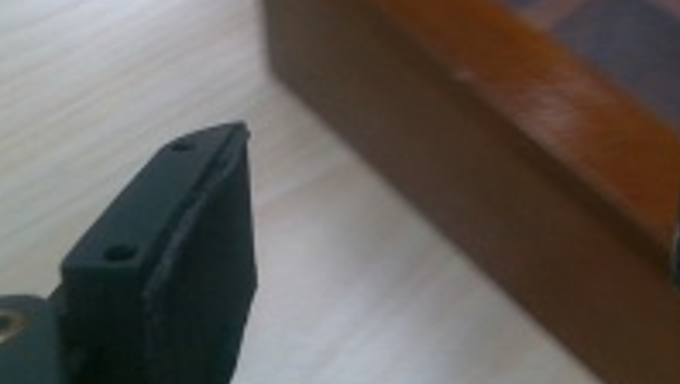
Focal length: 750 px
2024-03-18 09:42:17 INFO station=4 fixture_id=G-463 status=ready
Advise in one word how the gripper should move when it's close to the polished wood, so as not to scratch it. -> Slowly
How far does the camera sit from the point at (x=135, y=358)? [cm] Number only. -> 7.1
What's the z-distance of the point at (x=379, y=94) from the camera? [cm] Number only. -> 19.0
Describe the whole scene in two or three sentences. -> A black gripper finger with small holes in its top reaches in from the lower left. Across from it, on a pale surface with a faint wood-like grain, is a brown wooden box-like object with a glossy orange-brown rim. The picture is rather blurry, and part of a dark patterned top shows in the upper right corner.
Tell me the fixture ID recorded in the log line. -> G-463
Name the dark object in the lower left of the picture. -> A black gripper finger
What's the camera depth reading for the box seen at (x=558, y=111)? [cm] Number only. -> 15.4
